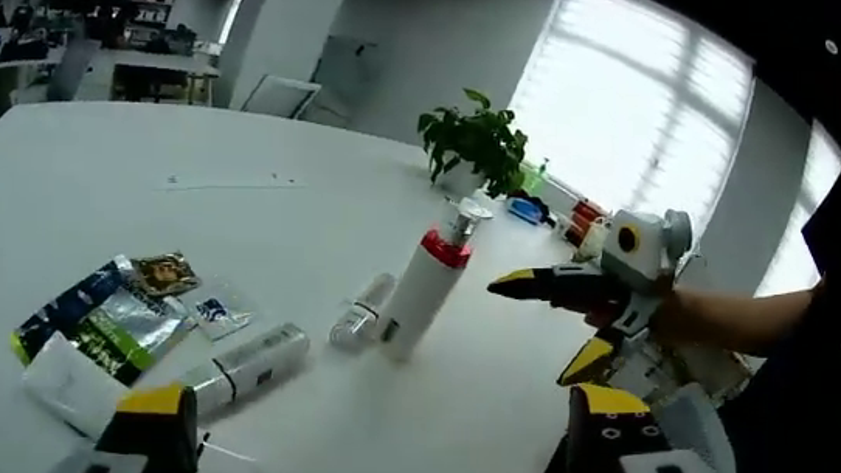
<question>In a nearest-first ordering of the potted plant and the small white bottle at (436, 267) by distance from the camera, would placing the small white bottle at (436, 267) first be wrong or correct?</question>
<answer>correct</answer>
<question>Calling sorted(objects, key=lambda o: o.y) on pixel coordinates with y pointing down, which is last, the small white bottle at (436, 267) or the potted plant?</question>
<answer>the small white bottle</answer>
<question>Which has less clearance from the photo's top edge, the potted plant or the small white bottle at (436, 267)?</question>
<answer>the potted plant</answer>
<question>Making a collage where they overlap and the real depth order is kept, which of the small white bottle at (436, 267) or the potted plant goes in front?</question>
<answer>the small white bottle</answer>
